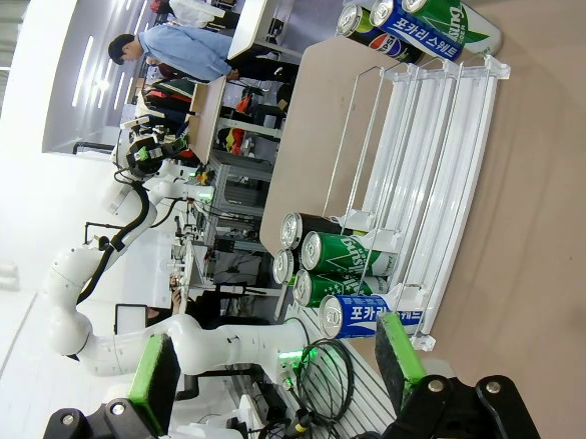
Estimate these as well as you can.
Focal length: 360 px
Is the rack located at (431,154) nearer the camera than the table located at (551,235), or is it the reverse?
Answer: The table
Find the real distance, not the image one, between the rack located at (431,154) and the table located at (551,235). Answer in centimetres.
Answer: 21.6 centimeters
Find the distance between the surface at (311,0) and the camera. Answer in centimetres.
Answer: 339.1 centimeters
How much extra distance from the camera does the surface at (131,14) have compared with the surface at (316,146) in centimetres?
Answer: 499.7 centimeters
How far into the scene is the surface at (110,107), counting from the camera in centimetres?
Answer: 628.8 centimeters
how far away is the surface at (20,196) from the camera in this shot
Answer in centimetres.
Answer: 346.9 centimeters
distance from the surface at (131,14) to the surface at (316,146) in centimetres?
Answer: 709.4 centimeters
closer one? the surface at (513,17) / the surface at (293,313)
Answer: The surface at (513,17)
